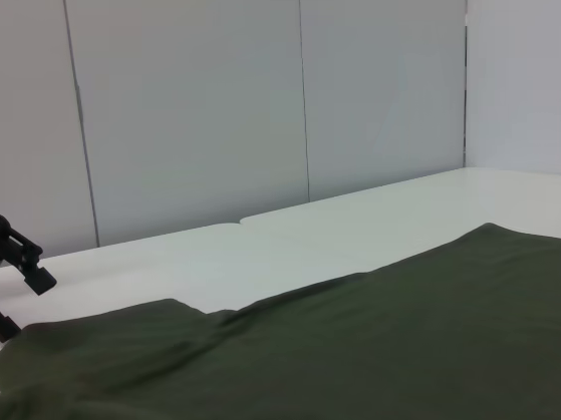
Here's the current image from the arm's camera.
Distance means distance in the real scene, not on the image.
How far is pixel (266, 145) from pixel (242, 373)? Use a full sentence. The segment joining pixel (266, 145) and pixel (242, 373) has a length of 0.641 metres.
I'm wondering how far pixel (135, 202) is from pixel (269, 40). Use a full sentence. In the real scene, pixel (269, 40) and pixel (135, 202) are separated by 0.352 metres, point to point.
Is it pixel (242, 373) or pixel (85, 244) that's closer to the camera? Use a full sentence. Comparing pixel (242, 373) and pixel (85, 244), the smaller distance from the camera belongs to pixel (242, 373).
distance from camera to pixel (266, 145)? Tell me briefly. Looking through the camera, pixel (266, 145) is about 1.052 metres away.
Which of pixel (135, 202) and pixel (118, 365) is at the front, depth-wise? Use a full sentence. In this photo, of pixel (135, 202) and pixel (118, 365), the one closer to the camera is pixel (118, 365).
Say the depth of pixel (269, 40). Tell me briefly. Along the camera's viewing axis, pixel (269, 40) is 1.019 metres out.
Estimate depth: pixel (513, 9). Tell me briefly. The camera is separated from pixel (513, 9) by 1.151 metres.
